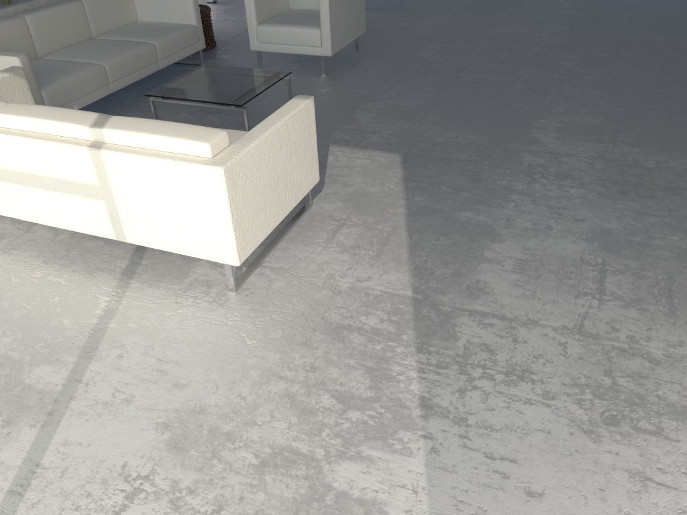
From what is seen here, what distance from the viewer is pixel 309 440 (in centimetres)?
186

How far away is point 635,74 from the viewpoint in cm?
458

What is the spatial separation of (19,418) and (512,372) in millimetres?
1675

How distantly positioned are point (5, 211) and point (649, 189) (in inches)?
126

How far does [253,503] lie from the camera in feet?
5.53

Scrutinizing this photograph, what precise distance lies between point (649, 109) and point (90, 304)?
12.0 ft

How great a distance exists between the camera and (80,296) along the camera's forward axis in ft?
8.31

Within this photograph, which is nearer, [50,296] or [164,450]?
[164,450]

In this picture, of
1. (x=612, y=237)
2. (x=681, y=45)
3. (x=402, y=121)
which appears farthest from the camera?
(x=681, y=45)

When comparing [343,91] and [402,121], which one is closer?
[402,121]

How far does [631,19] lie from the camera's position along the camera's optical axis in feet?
19.6

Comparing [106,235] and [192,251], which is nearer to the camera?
[192,251]

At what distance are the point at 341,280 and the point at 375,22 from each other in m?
4.59

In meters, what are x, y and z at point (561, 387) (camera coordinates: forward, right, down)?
(2.00, 0.73, 0.44)

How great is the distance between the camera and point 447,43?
5.52m

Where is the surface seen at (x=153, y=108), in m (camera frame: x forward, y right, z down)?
(4.18, -1.34, -1.05)

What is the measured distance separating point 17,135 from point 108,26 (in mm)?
2821

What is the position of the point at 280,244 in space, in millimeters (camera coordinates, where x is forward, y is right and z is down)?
(2801, -299, -62)

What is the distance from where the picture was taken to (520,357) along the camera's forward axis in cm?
212

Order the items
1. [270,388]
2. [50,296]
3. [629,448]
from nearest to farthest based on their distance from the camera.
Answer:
1. [629,448]
2. [270,388]
3. [50,296]

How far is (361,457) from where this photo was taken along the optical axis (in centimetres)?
180

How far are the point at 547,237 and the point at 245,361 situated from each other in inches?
59.3

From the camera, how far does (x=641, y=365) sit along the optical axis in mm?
2064
